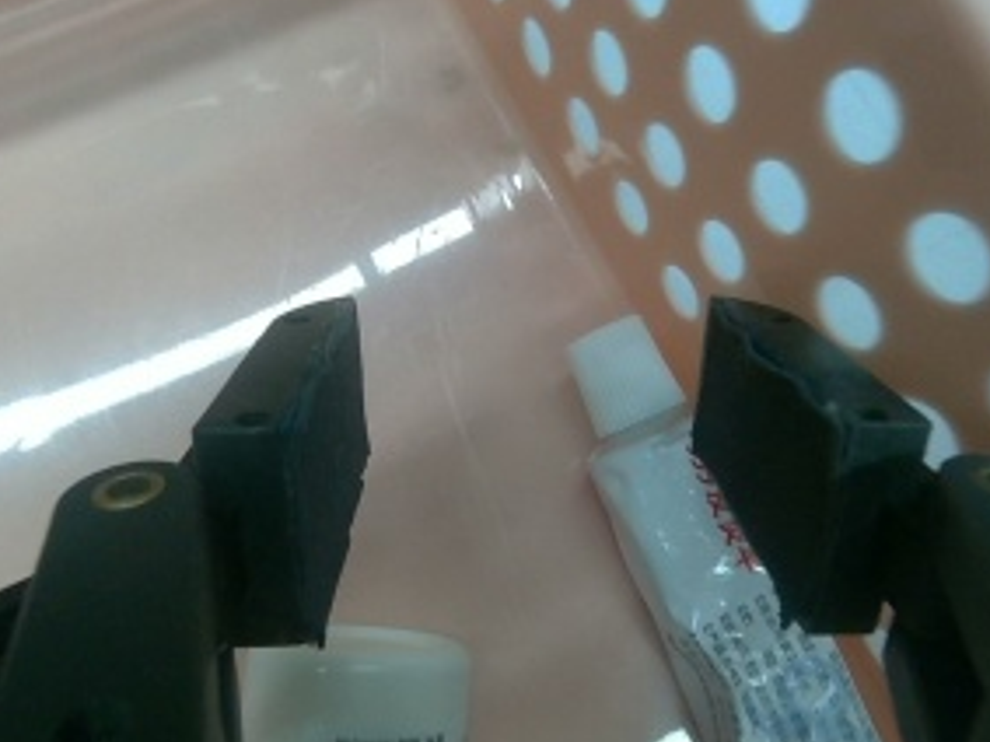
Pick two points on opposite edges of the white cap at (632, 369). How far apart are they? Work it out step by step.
Physical span ≈ 1.5 cm
Edges: (582, 392), (662, 357)
Apparent span = sqrt((662 - 582)^2 + (392 - 357)^2) = 87 px
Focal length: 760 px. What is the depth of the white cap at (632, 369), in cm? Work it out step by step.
Depth = focal length * physical span / apparent span = 760 * 1.5 / 87 = 13.1 cm
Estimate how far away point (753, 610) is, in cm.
11.2
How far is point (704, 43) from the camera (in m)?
0.083
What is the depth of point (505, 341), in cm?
13.1
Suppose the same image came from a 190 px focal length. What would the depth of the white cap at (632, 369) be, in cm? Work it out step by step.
Depth = focal length * physical span / apparent span = 190 * 1.5 / 87 = 3.3 cm
